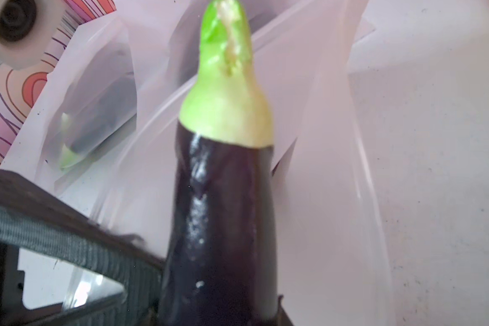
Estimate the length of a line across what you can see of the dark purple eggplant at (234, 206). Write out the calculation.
Real span ≈ 2.7 cm
Edge pixels: (174, 202), (273, 210)
Span in pixels = √((273 - 174)² + (210 - 202)²) = 99 px
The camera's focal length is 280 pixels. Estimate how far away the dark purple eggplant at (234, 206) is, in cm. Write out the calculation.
Distance from the camera = focal length × real span / span in pixels = 280 × 2.7 / 99 = 7.6 cm
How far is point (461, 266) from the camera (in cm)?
16.3
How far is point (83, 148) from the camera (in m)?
0.37
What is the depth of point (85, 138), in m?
0.37
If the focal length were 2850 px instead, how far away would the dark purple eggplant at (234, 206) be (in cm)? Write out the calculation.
Distance from the camera = focal length × real span / span in pixels = 2850 × 2.7 / 99 = 77.7 cm
